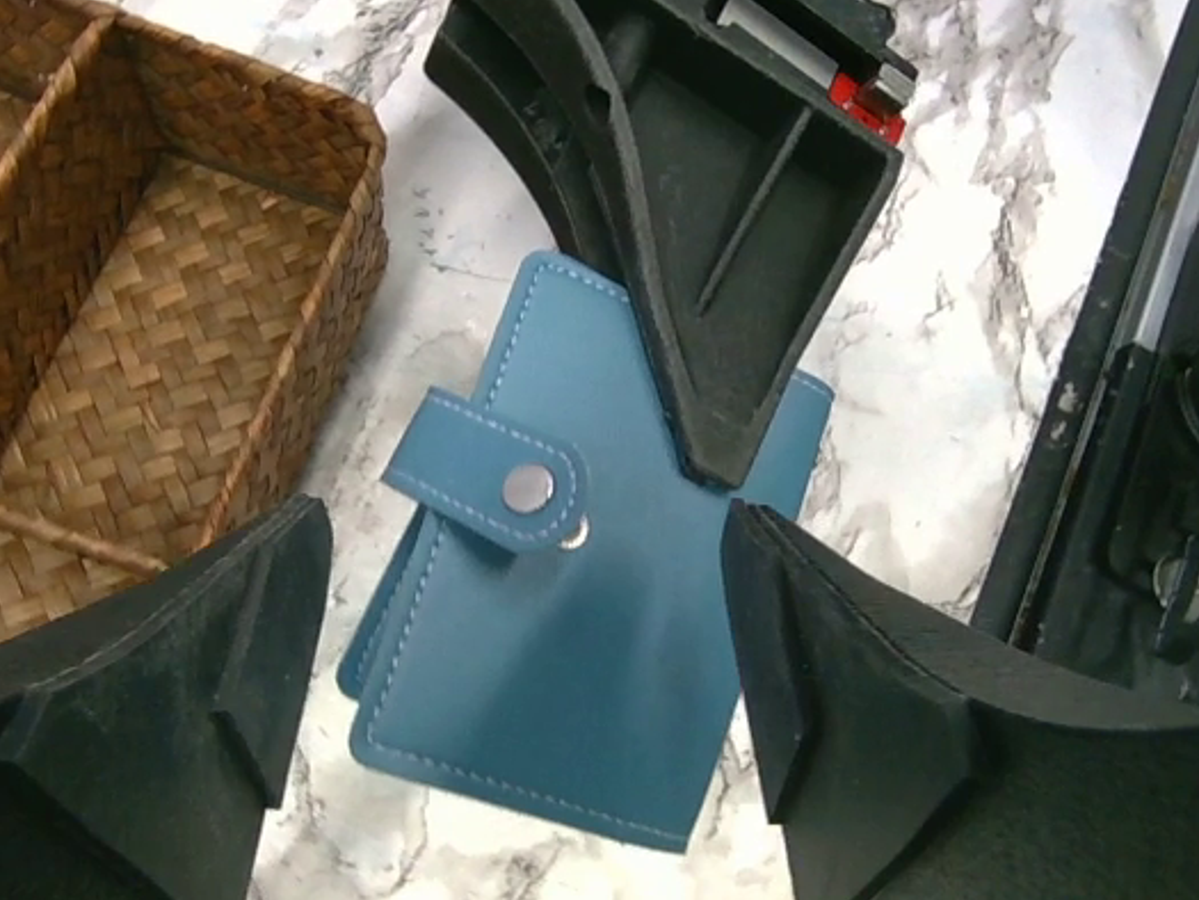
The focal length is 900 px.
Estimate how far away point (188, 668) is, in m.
0.10
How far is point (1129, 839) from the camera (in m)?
0.05
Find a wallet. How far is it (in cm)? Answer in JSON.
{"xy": [540, 663], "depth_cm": 16.7}
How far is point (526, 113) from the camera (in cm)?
20.7
